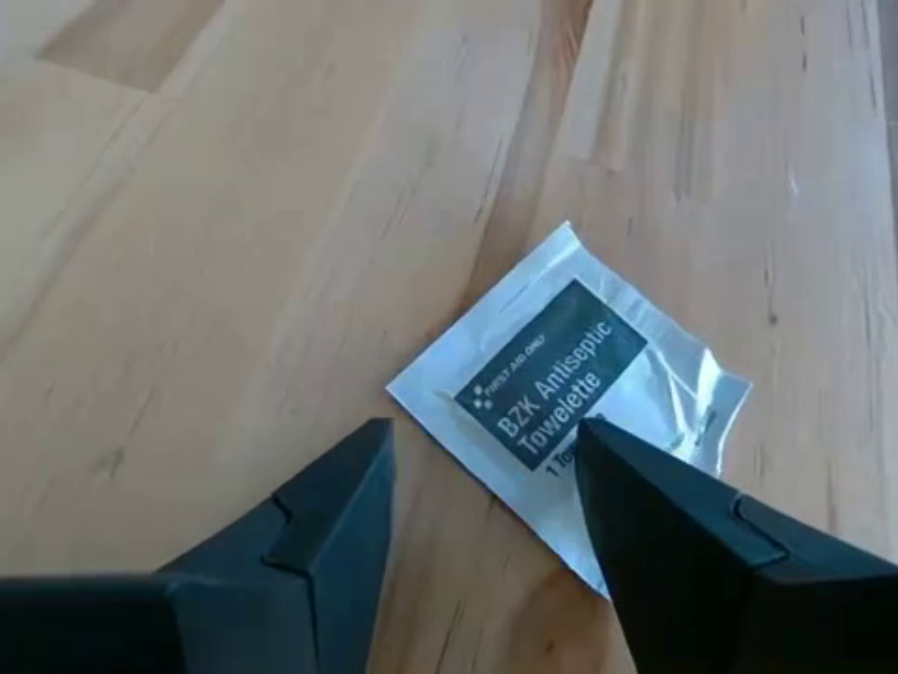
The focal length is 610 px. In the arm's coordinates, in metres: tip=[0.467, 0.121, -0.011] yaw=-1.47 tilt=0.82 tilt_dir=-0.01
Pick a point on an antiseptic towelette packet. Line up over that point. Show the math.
Antiseptic towelette packet: pixel (569, 397)
Going straight down, the gripper lands at: (494, 441)
Offset right in the picture ≈ 0.013 m
Offset up in the picture ≈ 0.008 m
Picture right, in the arm's axes = (cos(yaw), sin(yaw)) = (cos(-1.47), sin(-1.47)) = (0.101, -0.995)
Picture up, in the arm's axes = (-sin(yaw), cos(yaw)) = (0.995, 0.101)
Move = offset right · picture right + offset up · picture up = 0.013 · (0.101, -0.995) + 0.008 · (0.995, 0.101) = (0.009, -0.012) m
Goal = tip + move = (0.467, 0.121) + (0.009, -0.012) = (0.476, 0.109) m
Distance to move = √(0.009² + (-0.012)²) = 0.015 m
Lined up already (within 0.02 m)? 0.015 < 0.02, so yes
